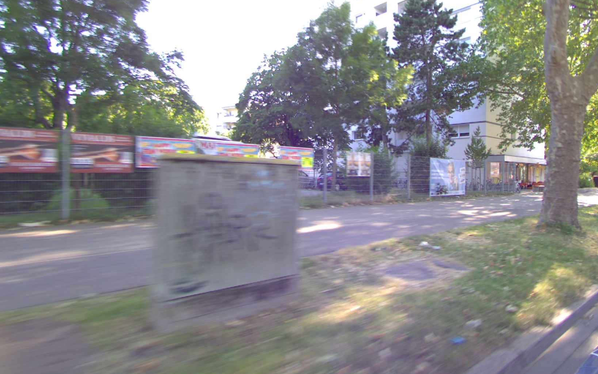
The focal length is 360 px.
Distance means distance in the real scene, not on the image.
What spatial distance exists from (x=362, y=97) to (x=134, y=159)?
29.8 feet

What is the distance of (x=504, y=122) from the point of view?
2899 cm

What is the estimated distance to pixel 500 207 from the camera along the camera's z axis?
13.0 metres

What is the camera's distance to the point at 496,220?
364 inches

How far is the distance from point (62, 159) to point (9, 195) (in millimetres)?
2466

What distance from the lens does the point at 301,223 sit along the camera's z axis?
27.3ft

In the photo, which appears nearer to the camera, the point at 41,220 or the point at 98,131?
the point at 41,220

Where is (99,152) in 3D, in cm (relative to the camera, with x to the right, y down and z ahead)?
(-439, -74, 815)

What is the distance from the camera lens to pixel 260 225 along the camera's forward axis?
26.4ft

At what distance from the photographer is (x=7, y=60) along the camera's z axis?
881cm

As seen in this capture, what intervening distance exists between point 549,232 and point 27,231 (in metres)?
10.1

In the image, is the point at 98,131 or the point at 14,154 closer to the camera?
the point at 14,154

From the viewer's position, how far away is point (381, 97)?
53.5ft

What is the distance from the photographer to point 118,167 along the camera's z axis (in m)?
8.45

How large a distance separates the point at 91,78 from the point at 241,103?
2603 centimetres

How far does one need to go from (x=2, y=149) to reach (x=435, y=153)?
17854 millimetres

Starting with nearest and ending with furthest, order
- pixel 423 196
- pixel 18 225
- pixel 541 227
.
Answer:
1. pixel 18 225
2. pixel 541 227
3. pixel 423 196

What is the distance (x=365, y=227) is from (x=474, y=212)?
543 centimetres

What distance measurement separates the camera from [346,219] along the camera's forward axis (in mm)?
9124

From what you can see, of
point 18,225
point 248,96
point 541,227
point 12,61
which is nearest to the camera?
point 18,225

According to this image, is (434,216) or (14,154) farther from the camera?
(434,216)

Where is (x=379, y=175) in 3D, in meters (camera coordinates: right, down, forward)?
(4.07, -0.56, 18.25)

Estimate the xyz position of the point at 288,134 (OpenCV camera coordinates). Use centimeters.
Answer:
(-108, -507, 3658)
